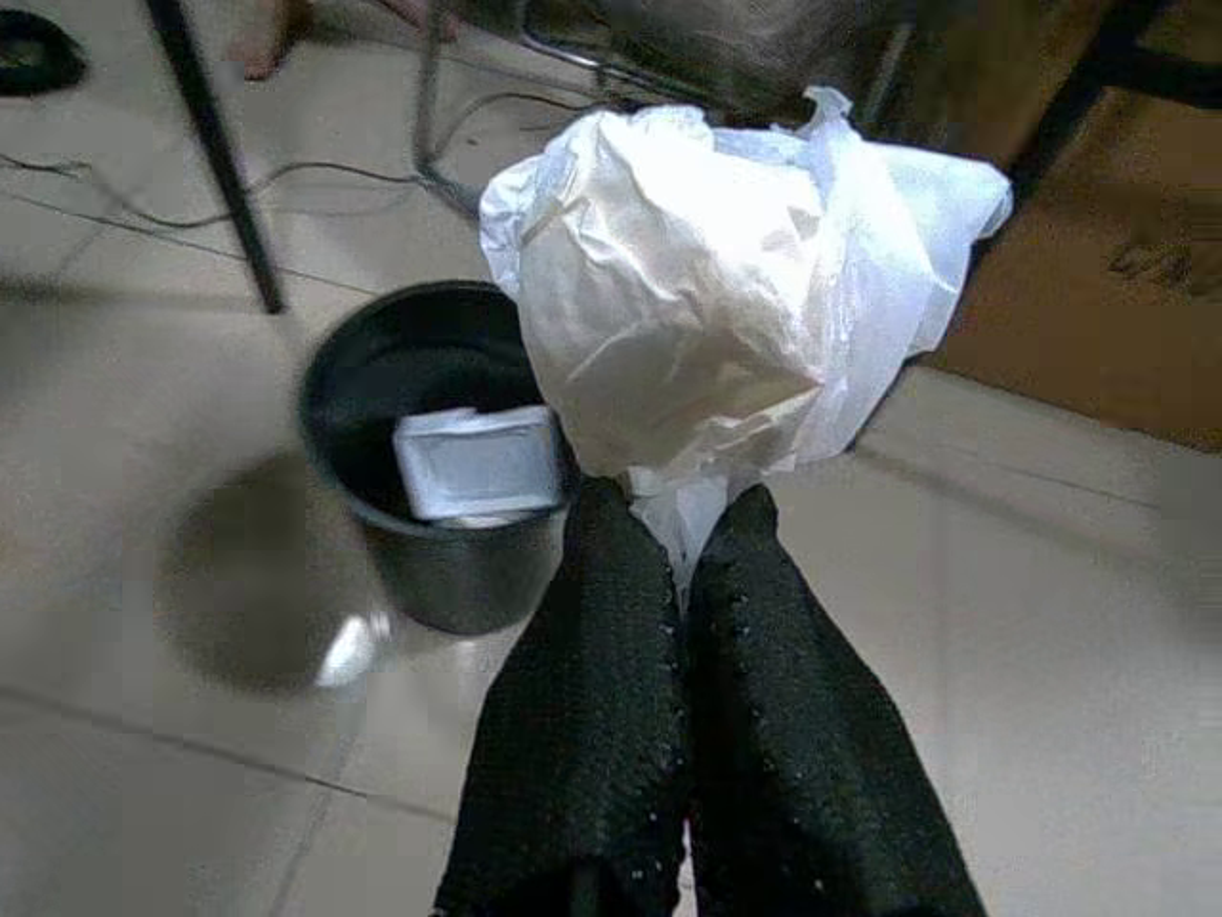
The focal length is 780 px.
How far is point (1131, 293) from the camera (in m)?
0.814
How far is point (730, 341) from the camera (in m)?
0.077
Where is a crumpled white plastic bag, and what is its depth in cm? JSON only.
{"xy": [707, 308], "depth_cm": 7.5}
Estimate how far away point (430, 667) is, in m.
0.707
